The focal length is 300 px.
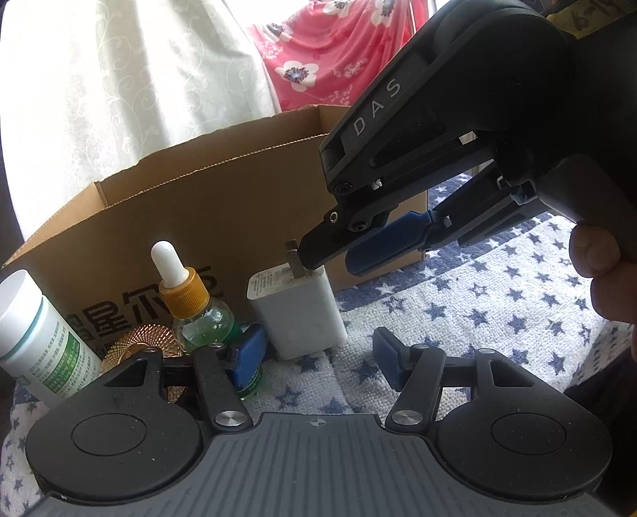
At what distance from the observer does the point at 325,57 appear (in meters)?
1.189

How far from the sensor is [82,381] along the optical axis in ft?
0.374

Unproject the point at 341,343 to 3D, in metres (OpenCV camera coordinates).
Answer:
(0.012, 0.045, 0.162)

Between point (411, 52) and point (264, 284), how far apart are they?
0.119 meters

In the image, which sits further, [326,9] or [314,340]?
[326,9]

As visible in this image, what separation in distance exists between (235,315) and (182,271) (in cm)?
8.4

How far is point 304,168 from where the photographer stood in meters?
0.152

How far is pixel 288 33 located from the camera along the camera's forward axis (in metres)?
1.250

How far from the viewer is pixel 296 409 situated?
0.135 meters

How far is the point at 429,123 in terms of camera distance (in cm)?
6.7

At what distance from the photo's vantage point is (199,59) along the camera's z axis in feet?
2.701

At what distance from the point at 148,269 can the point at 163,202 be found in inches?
1.68

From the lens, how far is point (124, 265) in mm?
145

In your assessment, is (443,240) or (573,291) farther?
(573,291)

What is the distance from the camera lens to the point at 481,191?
4.61 inches

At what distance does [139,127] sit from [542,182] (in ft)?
3.238

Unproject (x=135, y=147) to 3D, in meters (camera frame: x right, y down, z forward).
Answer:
(-0.569, -0.355, 0.745)

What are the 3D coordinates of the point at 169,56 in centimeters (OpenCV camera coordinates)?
(-51.0, -70.0, 74.3)

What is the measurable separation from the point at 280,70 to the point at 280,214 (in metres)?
1.424

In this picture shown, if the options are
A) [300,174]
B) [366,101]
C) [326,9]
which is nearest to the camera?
[366,101]

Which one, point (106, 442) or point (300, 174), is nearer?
point (106, 442)

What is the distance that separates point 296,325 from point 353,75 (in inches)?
51.05

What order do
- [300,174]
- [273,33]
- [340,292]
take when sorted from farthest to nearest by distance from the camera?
[273,33] → [340,292] → [300,174]
